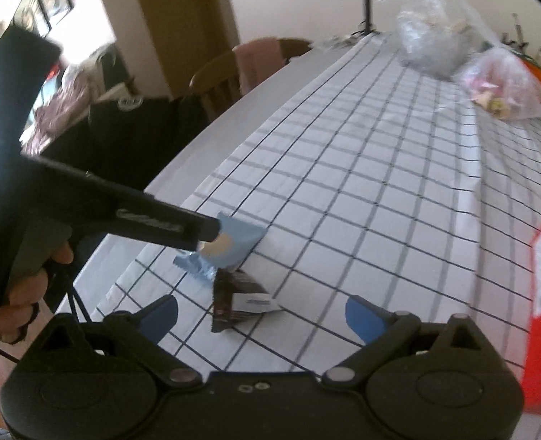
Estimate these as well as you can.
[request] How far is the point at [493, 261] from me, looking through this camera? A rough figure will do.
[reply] 21 cm
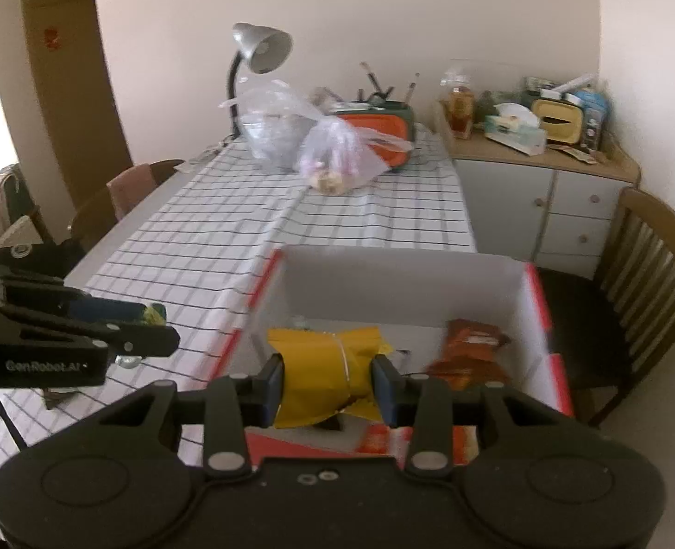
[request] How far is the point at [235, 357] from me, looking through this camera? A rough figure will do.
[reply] 28 cm
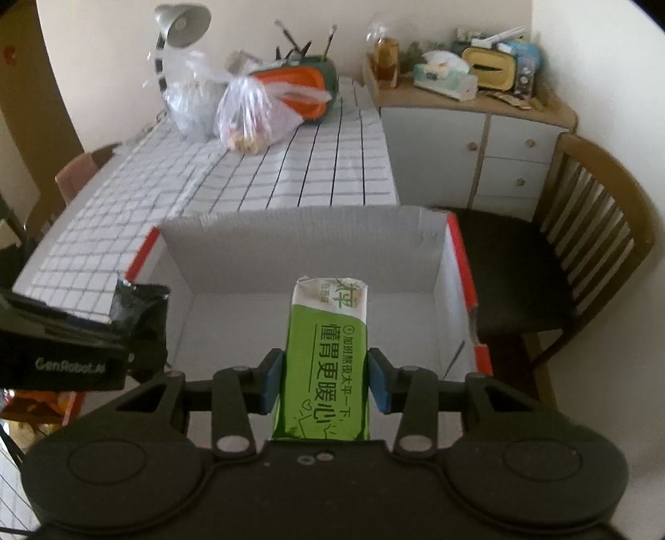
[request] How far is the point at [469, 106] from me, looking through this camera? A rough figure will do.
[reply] 63 cm
